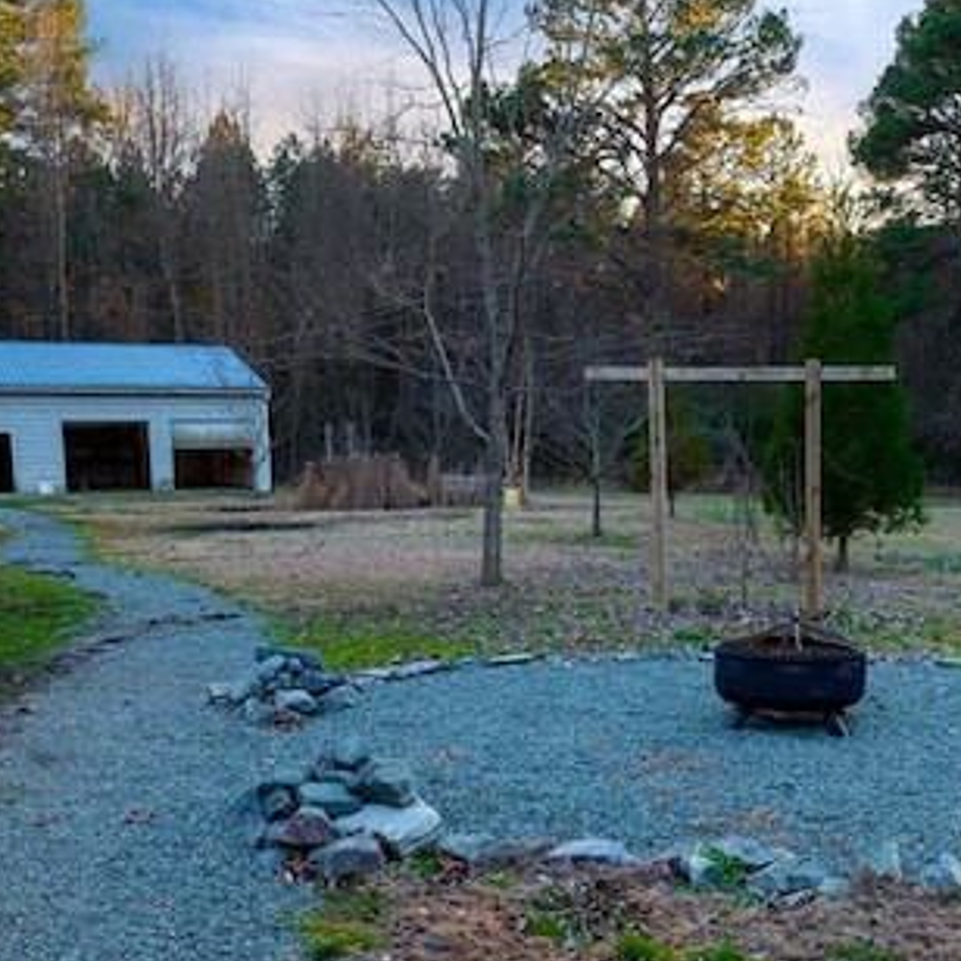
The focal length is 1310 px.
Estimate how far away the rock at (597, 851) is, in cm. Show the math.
Opposite edges: (546, 852), (637, 858)
True span ≈ 31.1 cm
Apparent span = √((637 − 546)² + (858 − 852)²) = 91 px
Depth = focal length × true span ÷ apparent span = 1310 × 31.1 ÷ 91 = 447.7 cm
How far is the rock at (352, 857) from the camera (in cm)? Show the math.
Opposite edges: (309, 870), (384, 848)
True span ≈ 25.5 cm
Apparent span = √((384 − 309)² + (870 − 848)²) = 78 px
Depth = focal length × true span ÷ apparent span = 1310 × 25.5 ÷ 78 = 428.3 cm
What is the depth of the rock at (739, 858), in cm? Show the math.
Opposite edges: (680, 867), (787, 852)
True span ≈ 35.8 cm
Apparent span = √((787 − 680)² + (867 − 852)²) = 108 px
Depth = focal length × true span ÷ apparent span = 1310 × 35.8 ÷ 108 = 434.2 cm
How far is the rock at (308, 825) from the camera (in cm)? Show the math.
Opposite edges: (277, 829), (338, 829)
True span ≈ 20.8 cm
Apparent span = 338 − 277 = 61 px
Depth = focal length × true span ÷ apparent span = 1310 × 20.8 ÷ 61 = 446.7 cm
